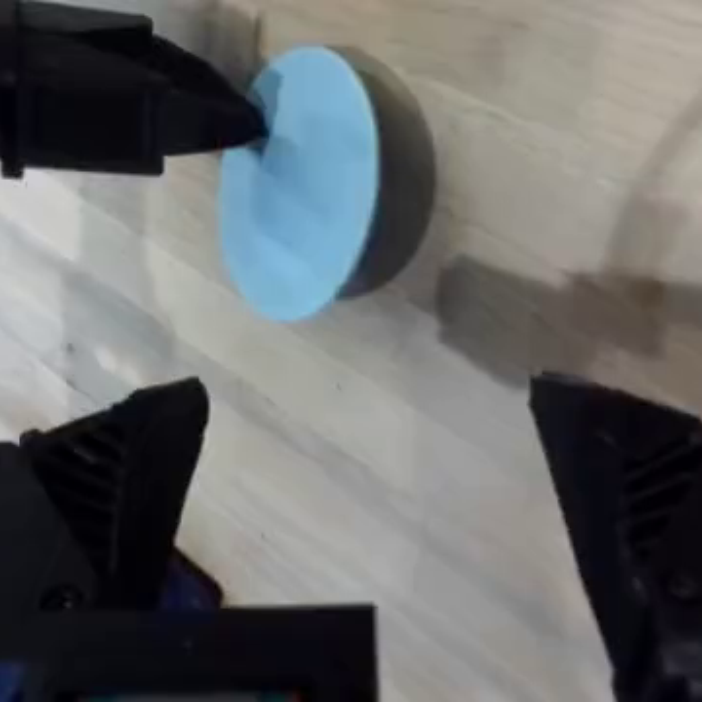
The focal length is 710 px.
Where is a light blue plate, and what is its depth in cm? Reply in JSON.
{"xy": [301, 182], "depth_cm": 30.8}
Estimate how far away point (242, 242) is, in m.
0.336
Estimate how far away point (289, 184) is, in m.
0.314
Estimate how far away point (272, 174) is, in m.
0.321
